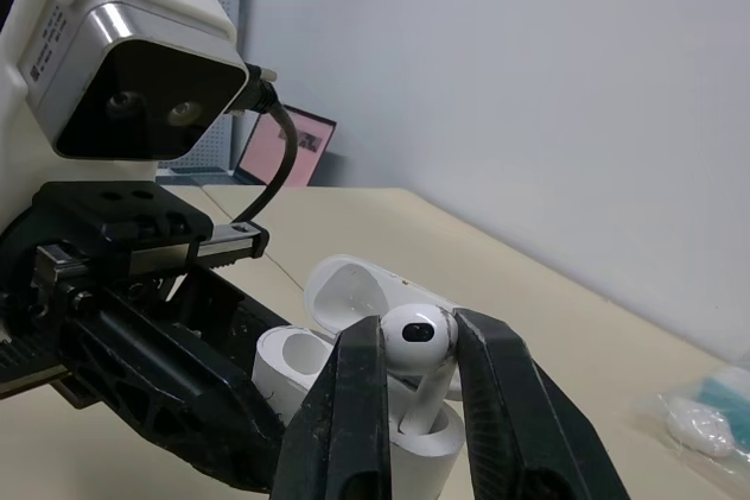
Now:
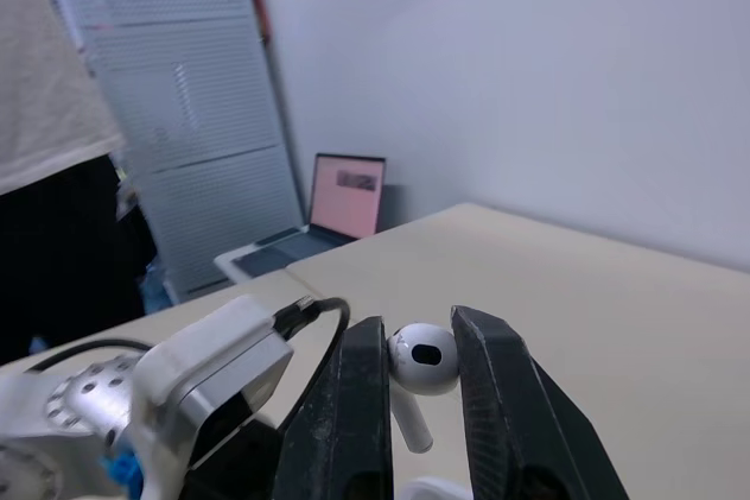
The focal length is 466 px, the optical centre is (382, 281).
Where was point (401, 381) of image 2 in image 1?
on the gripper
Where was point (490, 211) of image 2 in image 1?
[426, 198]
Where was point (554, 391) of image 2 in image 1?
on the gripper
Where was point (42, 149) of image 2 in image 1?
out of view
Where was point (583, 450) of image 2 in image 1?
on the gripper
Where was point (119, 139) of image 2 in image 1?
out of view
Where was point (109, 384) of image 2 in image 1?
out of view
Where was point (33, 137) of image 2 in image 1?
out of view
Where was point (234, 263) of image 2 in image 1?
hidden
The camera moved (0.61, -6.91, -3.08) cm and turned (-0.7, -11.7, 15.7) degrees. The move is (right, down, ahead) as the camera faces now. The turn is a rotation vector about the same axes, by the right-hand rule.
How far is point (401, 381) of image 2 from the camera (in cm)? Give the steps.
In image 1: it moves with the camera, so can't triangulate
Estimated depth ≈ 9.5 cm
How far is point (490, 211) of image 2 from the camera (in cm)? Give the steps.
In image 1: (426, 198)
Lens distortion: small
Corrected for the turn = (426, 198) rotated by (0.7, 11.7, -15.7) degrees = (498, 167)
Disparity in y = 167 - 211 = -44 px
Pixels from centre = 167 - 281 = -114 px
Depth = (focal length · move down - pixels from centre · move ahead) / disparity = (466 · (-6.91) - (-114) · (-3.08)) / (-44) = (-3220.06 - 351.12) / (-44) = -3571.18 / (-44) = 81.2 cm
